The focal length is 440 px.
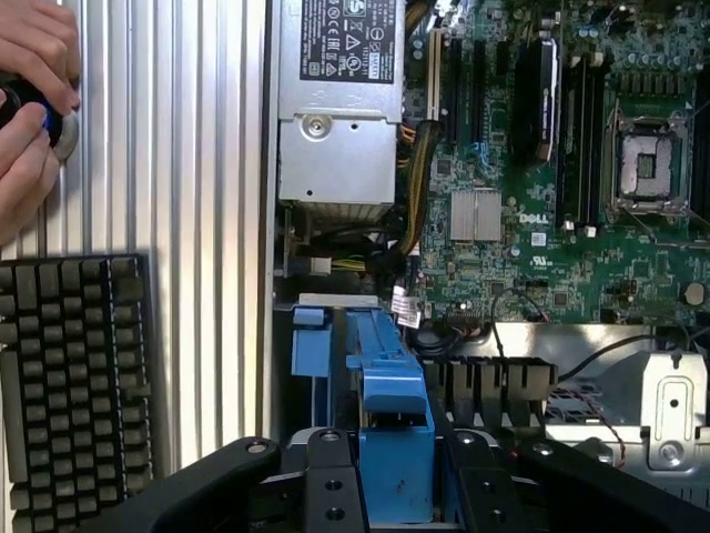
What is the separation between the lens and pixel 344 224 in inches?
13.20

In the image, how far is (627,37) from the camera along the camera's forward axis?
386 mm

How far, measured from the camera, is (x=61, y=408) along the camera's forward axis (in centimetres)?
37.2

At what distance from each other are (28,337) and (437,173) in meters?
0.381

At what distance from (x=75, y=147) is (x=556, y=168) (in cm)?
43.6

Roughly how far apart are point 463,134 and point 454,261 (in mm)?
112

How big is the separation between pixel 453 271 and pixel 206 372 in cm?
24.6

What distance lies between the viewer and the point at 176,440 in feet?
1.350

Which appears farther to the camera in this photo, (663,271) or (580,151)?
(663,271)

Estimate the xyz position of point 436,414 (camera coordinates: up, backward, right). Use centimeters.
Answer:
(-4.2, -12.8, 2.4)

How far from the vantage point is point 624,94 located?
38.7cm

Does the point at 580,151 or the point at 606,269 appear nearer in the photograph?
the point at 580,151

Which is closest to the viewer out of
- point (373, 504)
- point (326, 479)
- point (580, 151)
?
point (326, 479)

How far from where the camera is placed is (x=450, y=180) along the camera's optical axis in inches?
15.17

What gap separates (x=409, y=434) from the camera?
114 millimetres

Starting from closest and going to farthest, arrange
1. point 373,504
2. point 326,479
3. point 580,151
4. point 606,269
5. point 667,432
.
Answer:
point 326,479, point 373,504, point 667,432, point 580,151, point 606,269

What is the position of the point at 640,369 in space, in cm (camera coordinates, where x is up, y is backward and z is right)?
(-7.2, -31.7, 21.0)

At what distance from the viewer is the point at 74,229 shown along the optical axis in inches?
15.66

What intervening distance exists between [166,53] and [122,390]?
305 millimetres

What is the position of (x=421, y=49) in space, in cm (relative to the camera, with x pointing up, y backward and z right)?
(19.2, -37.5, 5.8)

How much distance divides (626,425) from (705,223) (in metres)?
0.204

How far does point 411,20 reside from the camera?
31.3 centimetres

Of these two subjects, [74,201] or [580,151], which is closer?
[580,151]
